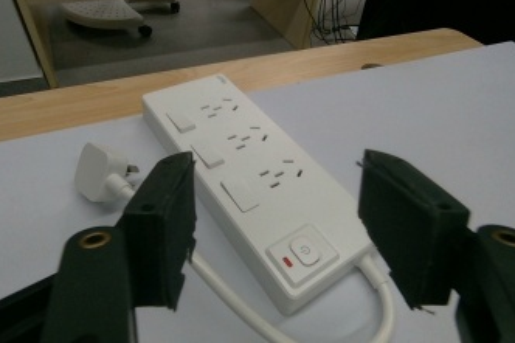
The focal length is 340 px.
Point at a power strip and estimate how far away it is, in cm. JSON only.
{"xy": [276, 202], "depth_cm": 23.1}
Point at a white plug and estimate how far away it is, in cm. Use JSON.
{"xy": [103, 168], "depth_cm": 22.5}
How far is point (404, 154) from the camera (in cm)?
31.6
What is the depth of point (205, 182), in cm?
23.9
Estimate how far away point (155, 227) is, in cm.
7.1
